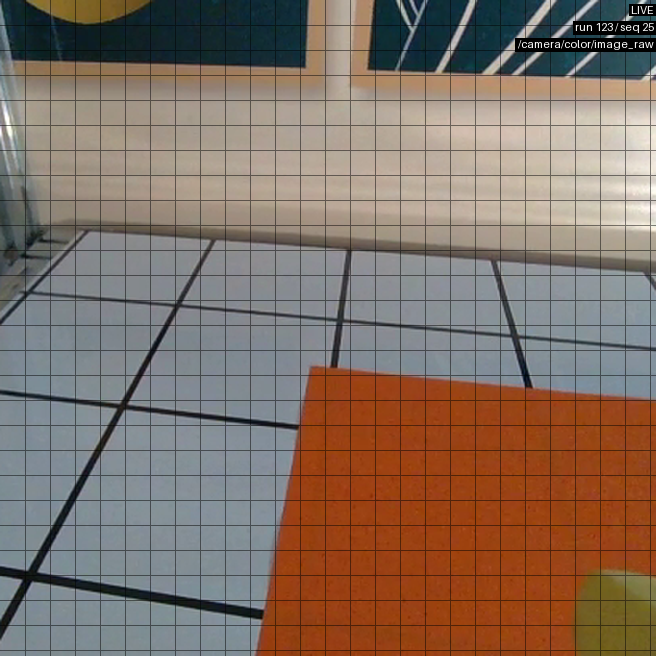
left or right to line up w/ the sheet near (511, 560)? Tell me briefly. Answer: Hmm, right.
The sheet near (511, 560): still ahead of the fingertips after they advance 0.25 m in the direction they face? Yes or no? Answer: no
